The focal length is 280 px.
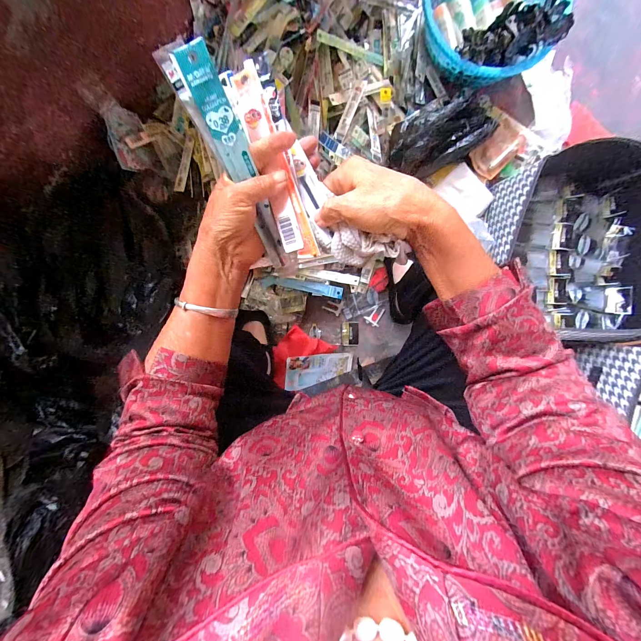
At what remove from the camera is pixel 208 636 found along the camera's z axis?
11.2 cm

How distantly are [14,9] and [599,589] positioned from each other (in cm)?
94.2

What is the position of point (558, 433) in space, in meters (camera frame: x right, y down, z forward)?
(0.164, 0.078, 0.191)

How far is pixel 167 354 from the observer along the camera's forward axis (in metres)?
0.260

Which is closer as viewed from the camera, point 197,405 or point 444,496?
point 444,496

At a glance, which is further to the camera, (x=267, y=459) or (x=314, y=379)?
(x=314, y=379)

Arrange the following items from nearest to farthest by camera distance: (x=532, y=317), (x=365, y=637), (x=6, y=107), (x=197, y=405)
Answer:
(x=365, y=637), (x=532, y=317), (x=197, y=405), (x=6, y=107)

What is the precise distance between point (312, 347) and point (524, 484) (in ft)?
1.754

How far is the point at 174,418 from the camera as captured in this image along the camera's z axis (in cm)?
25.5

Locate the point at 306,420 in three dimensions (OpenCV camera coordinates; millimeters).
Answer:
(-14, 99, 275)

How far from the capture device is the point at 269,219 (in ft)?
0.920

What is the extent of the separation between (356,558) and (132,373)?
247 millimetres

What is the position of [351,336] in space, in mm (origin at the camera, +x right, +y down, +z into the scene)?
(83, 42, 747)

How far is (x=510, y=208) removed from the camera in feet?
1.980

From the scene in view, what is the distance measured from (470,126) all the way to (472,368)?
0.665 m

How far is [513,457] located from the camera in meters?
0.202

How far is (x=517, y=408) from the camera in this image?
224 mm

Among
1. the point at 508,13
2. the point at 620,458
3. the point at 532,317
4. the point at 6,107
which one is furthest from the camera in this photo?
the point at 508,13

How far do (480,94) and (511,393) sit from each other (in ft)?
2.744

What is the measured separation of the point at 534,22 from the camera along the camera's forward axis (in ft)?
1.951

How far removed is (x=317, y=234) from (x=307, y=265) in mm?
401

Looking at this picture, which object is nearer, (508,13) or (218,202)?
(218,202)

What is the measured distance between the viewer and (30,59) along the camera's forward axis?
20.17 inches
